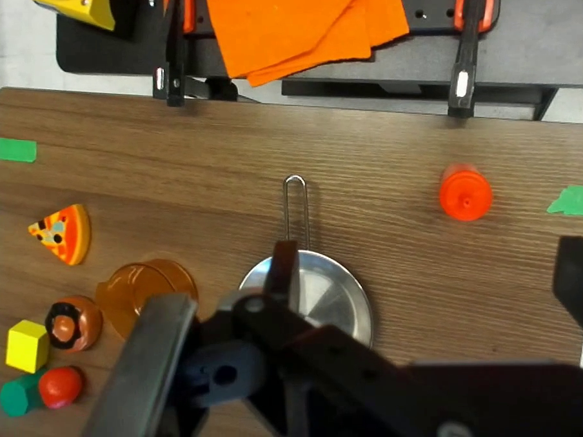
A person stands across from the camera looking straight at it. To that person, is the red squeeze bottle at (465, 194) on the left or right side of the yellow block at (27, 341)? left
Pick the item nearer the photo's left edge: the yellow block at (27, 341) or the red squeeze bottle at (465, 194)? the yellow block
